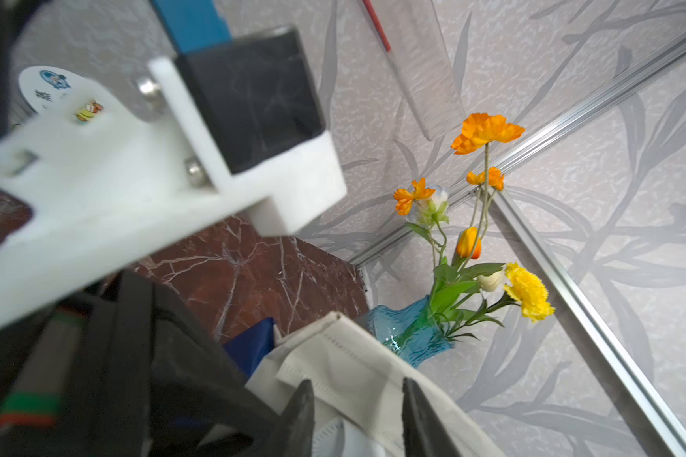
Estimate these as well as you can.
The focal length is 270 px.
Please say whether the vase located at x=406, y=329 lies to the right of the robot's hand.
[a] Yes
[b] No

a

Looking down the gripper's axis, how far ahead of the tips is the vase located at x=406, y=329?
[a] 16.0 cm
[b] 38.6 cm
[c] 24.8 cm
[d] 59.8 cm

c

